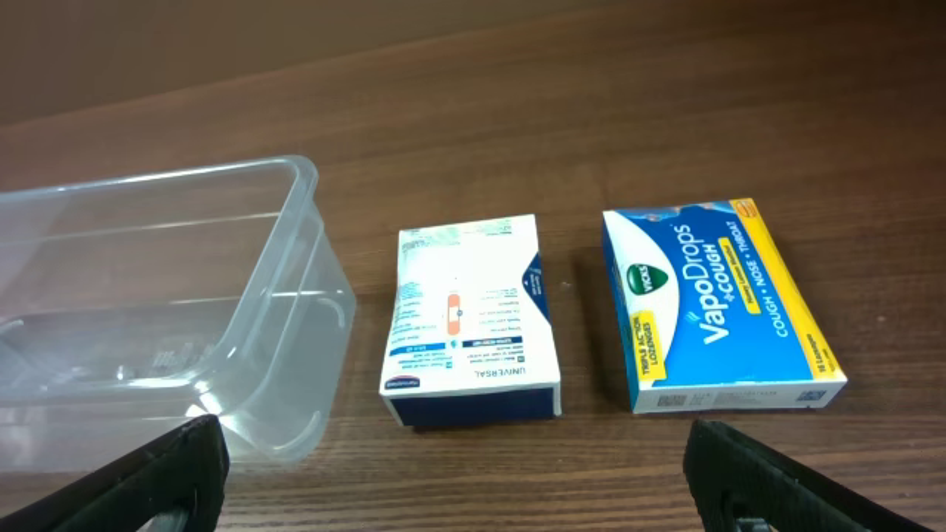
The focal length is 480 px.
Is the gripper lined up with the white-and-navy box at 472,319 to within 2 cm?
nope

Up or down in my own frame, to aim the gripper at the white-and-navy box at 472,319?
down

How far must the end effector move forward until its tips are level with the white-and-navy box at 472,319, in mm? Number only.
124

